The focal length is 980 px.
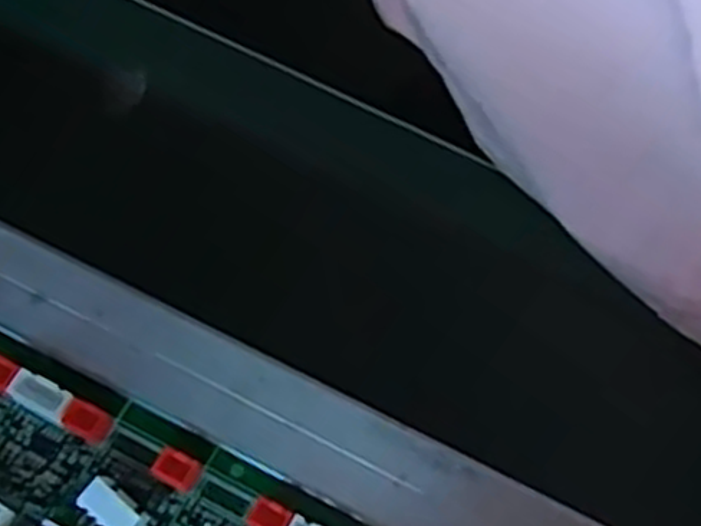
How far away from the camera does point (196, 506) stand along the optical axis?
200 mm

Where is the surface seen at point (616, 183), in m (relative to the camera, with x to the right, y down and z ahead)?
(0.064, -0.019, 0.239)

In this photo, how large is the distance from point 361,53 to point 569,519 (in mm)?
577

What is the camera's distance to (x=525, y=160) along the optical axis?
256 millimetres

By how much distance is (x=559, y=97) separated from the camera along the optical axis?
0.772ft

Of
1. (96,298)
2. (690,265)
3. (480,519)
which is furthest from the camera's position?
(690,265)

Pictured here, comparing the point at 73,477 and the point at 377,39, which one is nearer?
the point at 73,477

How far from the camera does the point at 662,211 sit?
234mm

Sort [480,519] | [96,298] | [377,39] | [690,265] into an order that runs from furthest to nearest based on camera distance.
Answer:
[377,39] → [690,265] → [96,298] → [480,519]

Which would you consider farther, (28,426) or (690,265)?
(690,265)

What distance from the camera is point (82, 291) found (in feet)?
0.717

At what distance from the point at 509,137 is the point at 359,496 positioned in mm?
104

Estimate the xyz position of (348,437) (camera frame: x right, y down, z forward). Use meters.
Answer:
(0.000, 0.037, 0.205)

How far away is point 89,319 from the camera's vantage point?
21.6 centimetres

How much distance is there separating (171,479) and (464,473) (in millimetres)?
60

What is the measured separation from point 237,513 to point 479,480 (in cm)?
5.0

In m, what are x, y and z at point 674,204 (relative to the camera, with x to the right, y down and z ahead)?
(0.076, -0.013, 0.230)

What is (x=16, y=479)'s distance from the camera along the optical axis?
0.663 ft

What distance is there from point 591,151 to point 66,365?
0.132 meters

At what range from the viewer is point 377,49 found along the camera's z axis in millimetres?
738

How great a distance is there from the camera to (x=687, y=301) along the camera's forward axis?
24.8 centimetres

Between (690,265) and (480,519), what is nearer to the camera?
(480,519)

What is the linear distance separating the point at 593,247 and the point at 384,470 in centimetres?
9.6
